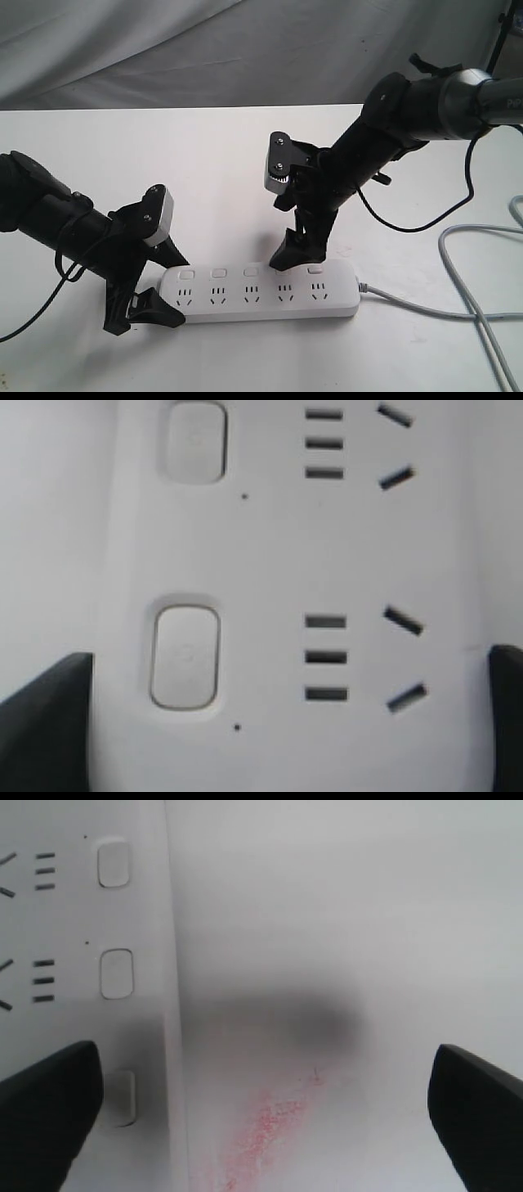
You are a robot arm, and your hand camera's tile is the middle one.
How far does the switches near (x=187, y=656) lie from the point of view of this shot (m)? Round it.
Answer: Depth: 0.10 metres.
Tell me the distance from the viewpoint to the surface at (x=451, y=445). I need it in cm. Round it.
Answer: The surface at (x=451, y=445) sits about 11 centimetres away.
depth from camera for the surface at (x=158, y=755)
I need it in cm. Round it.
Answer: About 10 centimetres.
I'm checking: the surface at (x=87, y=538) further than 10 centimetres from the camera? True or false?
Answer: True
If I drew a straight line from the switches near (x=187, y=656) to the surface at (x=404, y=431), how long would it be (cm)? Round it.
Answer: I get 5 centimetres.
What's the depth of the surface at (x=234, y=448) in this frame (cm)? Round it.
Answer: It's 11 centimetres away.
